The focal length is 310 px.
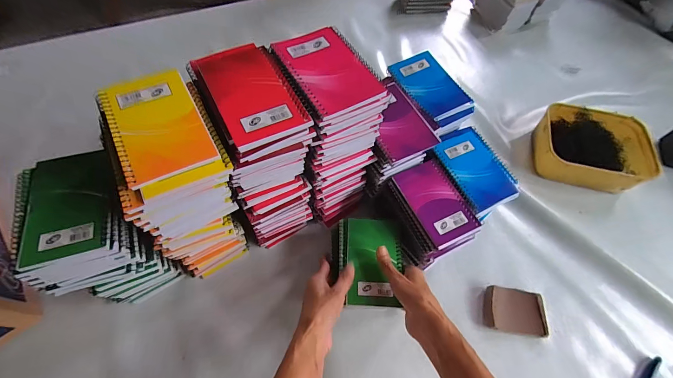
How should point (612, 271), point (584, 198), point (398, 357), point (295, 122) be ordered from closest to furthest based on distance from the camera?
1. point (295, 122)
2. point (398, 357)
3. point (612, 271)
4. point (584, 198)

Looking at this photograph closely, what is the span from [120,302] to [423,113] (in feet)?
1.79

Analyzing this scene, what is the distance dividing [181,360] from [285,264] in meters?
0.20

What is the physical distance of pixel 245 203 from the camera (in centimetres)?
40.7

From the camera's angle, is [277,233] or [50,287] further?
[277,233]

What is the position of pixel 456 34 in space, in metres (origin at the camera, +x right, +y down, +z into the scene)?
(0.356, -0.460, 0.911)

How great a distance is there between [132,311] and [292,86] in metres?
0.42

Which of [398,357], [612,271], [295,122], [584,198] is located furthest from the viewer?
[584,198]

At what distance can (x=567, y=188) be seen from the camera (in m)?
0.62

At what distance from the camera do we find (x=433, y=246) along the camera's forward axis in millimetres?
443

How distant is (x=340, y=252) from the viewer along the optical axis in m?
0.47

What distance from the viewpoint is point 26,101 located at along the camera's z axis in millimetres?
872

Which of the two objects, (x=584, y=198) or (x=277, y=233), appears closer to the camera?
(x=277, y=233)

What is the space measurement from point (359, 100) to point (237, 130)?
0.443 ft

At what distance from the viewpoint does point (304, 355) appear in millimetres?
336

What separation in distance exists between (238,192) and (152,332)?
27.5 cm

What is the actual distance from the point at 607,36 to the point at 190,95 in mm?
1190

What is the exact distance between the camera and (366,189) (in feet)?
1.83

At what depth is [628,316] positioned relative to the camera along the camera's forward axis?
0.50 m

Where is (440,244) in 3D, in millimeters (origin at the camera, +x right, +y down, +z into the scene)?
(149, 80, 440)

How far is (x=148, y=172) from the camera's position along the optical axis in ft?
0.92

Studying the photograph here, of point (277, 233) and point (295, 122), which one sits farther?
point (277, 233)

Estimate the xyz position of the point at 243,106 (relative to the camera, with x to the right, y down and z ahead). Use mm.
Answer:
(-97, -86, 318)
